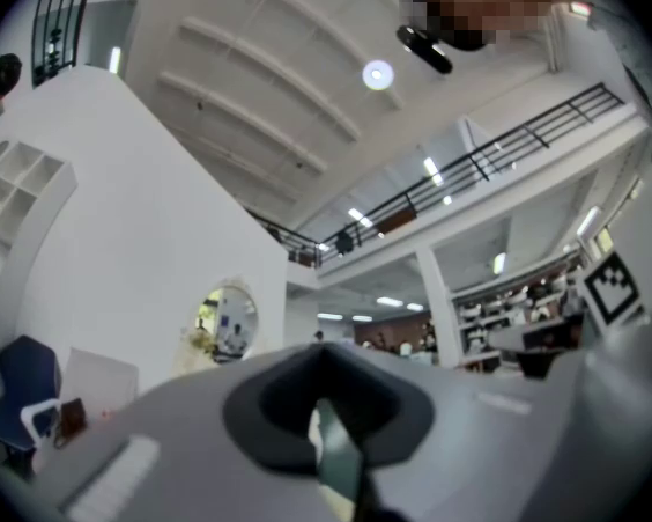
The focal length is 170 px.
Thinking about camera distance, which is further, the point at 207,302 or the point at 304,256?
the point at 304,256

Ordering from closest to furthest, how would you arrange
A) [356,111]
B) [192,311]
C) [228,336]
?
[192,311], [228,336], [356,111]

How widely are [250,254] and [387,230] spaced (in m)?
2.702

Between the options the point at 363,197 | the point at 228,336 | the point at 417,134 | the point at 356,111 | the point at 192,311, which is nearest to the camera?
the point at 192,311

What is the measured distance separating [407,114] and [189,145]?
589.8cm

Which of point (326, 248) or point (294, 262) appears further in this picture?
point (326, 248)

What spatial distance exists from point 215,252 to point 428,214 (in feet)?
9.156

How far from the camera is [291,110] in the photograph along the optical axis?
11.531 ft

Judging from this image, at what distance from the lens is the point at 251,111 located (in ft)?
11.044

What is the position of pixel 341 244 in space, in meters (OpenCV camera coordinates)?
(0.379, -0.392, 4.198)

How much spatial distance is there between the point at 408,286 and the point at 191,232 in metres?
5.236

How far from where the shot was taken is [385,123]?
12.727ft

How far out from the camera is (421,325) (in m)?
6.335

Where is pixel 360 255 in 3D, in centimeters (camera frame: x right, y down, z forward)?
(63.9, -10.7, 323.3)

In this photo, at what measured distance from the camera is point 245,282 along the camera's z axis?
1.258 m

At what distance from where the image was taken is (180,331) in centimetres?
83.4

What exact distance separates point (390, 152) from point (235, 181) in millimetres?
4578

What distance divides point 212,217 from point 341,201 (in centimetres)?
505.4

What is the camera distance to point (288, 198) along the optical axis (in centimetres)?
582.1

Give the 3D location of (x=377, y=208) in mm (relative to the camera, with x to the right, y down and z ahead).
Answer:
(1092, -1098, 3536)

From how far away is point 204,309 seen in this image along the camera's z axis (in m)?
0.997

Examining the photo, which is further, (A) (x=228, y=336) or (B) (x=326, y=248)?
(B) (x=326, y=248)

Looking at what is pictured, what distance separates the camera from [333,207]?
6.001m
